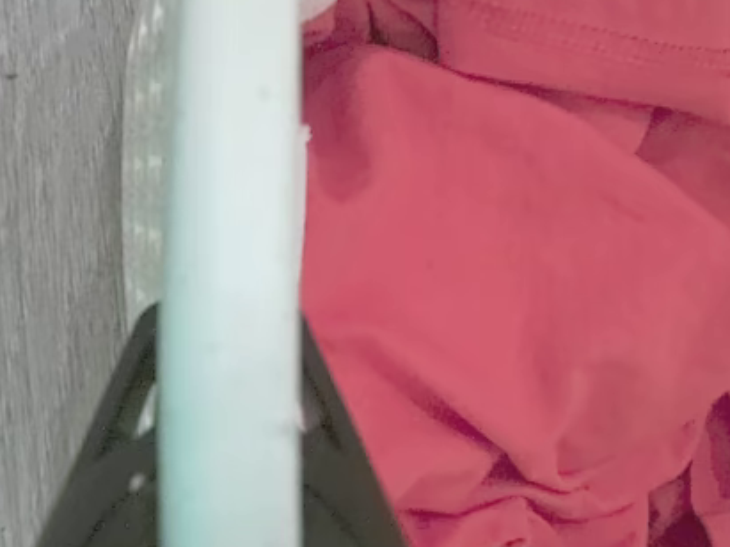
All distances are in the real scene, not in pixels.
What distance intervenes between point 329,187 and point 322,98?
0.02 m

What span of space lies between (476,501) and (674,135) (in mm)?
95

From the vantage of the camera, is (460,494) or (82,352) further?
(82,352)

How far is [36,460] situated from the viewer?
0.22 meters

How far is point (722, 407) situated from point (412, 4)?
0.13m

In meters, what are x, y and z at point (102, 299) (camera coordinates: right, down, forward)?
(-0.071, 0.007, 0.227)

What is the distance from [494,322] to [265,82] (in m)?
0.12

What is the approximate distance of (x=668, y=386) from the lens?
19.9cm

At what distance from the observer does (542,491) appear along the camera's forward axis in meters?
0.21

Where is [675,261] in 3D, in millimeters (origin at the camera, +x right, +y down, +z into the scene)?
(65, -3, 195)

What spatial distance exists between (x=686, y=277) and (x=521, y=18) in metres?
0.07

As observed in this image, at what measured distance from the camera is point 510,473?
20.6 centimetres

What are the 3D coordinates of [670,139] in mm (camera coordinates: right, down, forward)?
(69, -31, 207)

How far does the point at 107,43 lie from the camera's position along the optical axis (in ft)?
0.71

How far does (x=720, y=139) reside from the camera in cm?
20.8

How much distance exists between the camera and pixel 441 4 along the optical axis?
0.18 m

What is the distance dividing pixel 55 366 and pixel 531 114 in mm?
136

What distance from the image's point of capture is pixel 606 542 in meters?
0.22

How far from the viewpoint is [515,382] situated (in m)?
0.19
